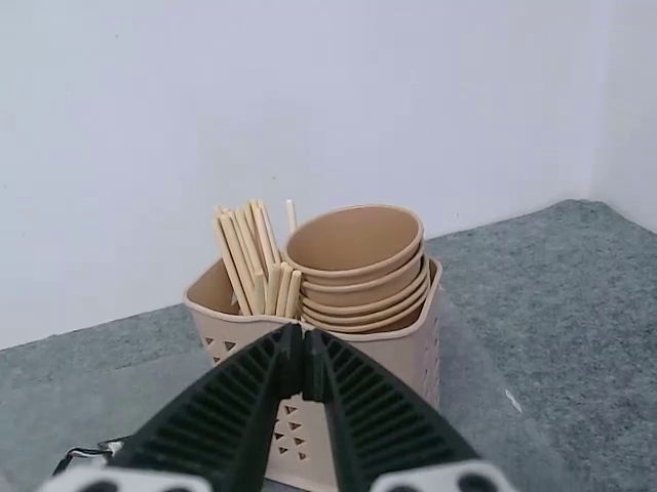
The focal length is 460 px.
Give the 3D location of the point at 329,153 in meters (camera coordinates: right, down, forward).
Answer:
(-0.011, -0.108, 0.530)

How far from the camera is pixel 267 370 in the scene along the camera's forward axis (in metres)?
0.110

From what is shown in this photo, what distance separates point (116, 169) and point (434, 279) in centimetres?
36.9

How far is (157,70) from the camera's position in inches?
17.41

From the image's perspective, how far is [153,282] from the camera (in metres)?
0.541

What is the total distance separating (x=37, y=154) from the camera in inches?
17.63

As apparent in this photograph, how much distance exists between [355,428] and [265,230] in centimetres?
22.2

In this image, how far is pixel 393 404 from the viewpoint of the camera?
0.318 ft

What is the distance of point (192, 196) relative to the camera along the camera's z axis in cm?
50.8

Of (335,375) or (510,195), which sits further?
(510,195)

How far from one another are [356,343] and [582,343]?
292mm

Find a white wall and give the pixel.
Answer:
(308, 103)

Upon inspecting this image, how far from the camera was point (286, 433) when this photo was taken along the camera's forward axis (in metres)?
0.311

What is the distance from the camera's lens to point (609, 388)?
14.93 inches

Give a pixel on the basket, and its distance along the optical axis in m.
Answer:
(411, 354), 0.233 m

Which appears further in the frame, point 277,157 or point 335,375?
point 277,157

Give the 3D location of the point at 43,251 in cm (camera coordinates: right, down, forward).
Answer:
(-31.2, 0.5, 49.2)

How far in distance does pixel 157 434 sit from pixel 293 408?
219 millimetres

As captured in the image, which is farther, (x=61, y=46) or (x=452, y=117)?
(x=452, y=117)
